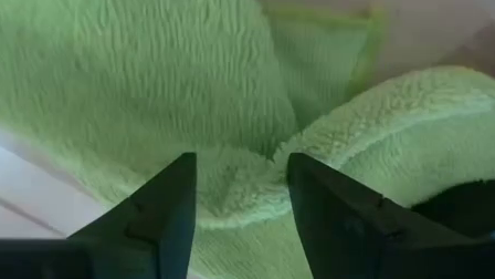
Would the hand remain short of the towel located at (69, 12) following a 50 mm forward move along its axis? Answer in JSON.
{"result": false}

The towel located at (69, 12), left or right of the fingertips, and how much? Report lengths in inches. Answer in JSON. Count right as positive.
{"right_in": -2.2}

